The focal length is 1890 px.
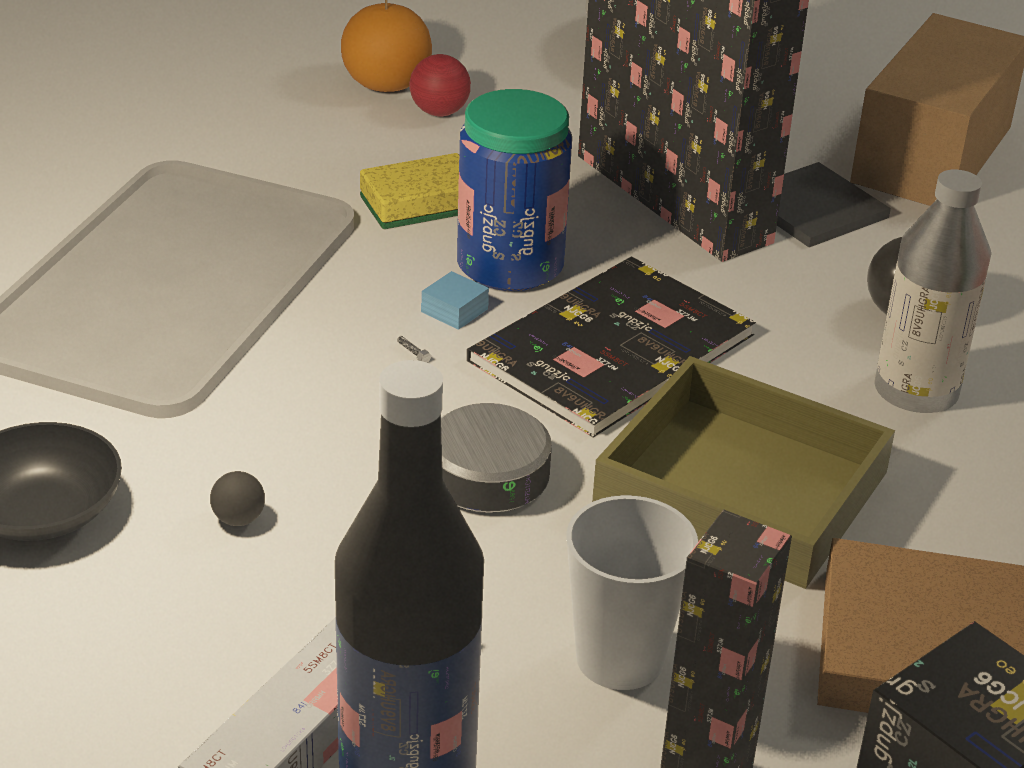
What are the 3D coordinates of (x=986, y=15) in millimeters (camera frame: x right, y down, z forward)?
(486, -377, 1934)

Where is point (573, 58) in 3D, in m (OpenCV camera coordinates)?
(0.059, -0.314, 1.821)

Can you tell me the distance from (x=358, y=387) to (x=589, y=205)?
32.2 centimetres

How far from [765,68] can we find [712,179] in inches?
4.25

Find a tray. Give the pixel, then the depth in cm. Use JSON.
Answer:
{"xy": [166, 287], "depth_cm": 147.3}

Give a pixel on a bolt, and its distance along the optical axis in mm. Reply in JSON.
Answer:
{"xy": [415, 349], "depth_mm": 1413}

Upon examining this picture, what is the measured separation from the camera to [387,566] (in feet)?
3.030

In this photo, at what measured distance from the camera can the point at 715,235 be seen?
1.534 m

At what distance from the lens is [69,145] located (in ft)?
5.413

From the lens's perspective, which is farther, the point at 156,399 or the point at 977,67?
the point at 977,67

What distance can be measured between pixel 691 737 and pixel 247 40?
1006mm

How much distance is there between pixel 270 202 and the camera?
158.1 cm

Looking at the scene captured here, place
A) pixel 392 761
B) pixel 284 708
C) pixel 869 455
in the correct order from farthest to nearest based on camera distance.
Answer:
pixel 869 455, pixel 284 708, pixel 392 761

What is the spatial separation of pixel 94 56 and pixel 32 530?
71.7cm

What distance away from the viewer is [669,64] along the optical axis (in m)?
1.513

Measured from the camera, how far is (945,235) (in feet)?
4.295

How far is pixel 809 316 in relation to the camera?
1481mm

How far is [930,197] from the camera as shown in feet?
5.310

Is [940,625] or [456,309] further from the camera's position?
[456,309]
